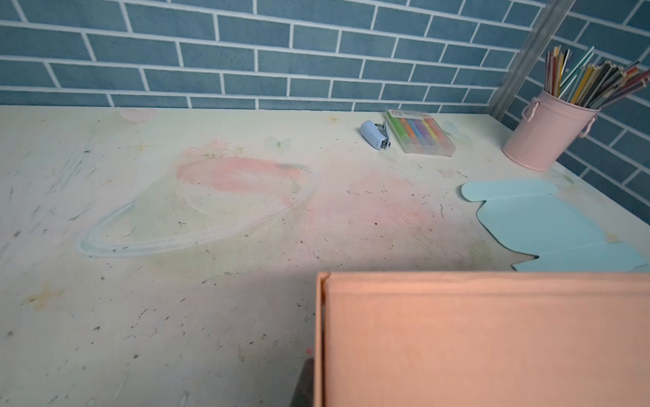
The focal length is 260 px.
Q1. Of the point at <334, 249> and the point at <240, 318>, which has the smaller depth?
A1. The point at <240, 318>.

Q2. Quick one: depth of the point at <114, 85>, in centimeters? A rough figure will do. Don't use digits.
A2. Forty-five centimetres.

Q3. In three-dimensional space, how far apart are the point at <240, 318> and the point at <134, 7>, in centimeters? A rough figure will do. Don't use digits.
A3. Forty-six centimetres.

